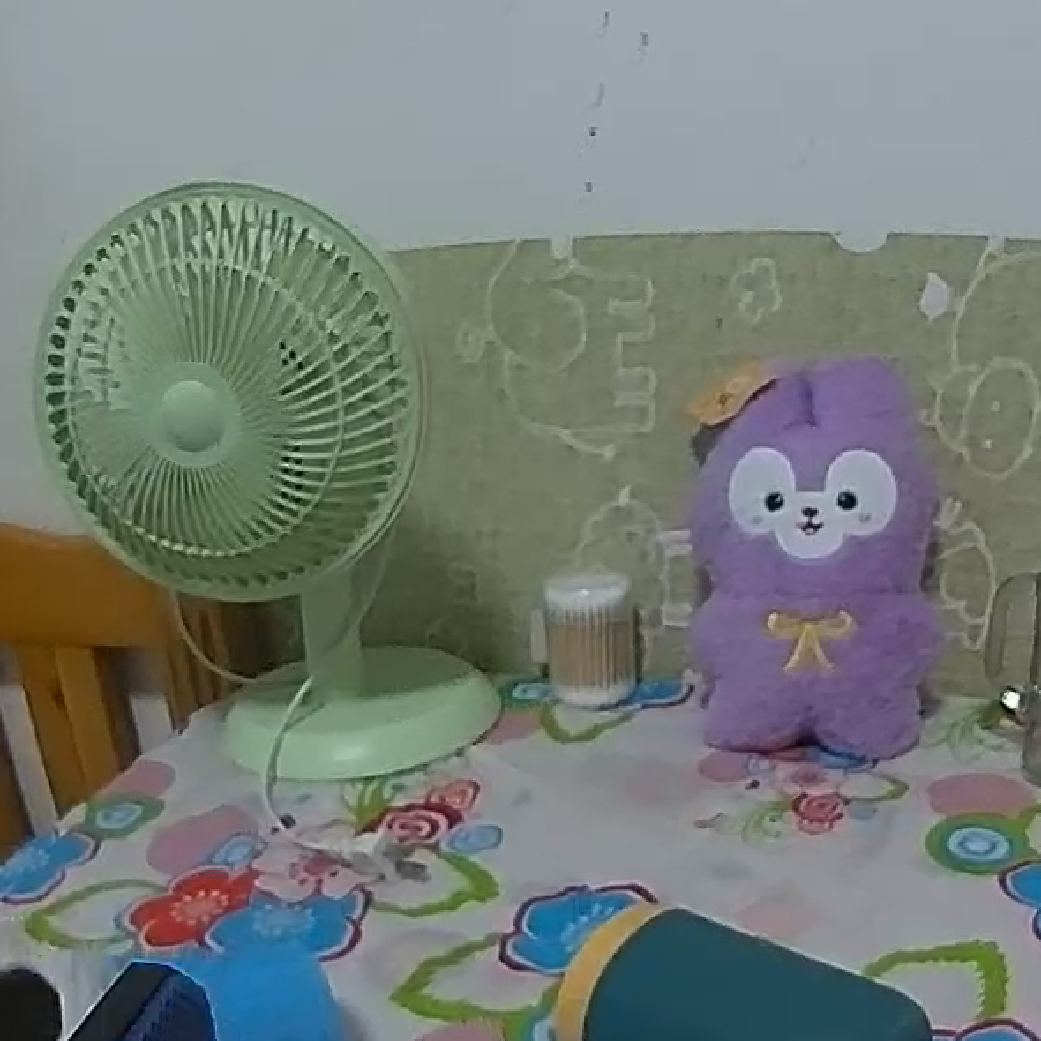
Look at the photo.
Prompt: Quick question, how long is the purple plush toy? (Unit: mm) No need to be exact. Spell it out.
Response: Two hundred sixteen millimetres

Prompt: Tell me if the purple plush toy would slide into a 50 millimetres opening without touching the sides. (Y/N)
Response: N

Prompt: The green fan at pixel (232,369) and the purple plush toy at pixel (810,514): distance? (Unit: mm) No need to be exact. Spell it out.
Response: Three hundred seven millimetres

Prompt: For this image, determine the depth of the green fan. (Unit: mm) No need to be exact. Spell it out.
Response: Four hundred seventy-four millimetres

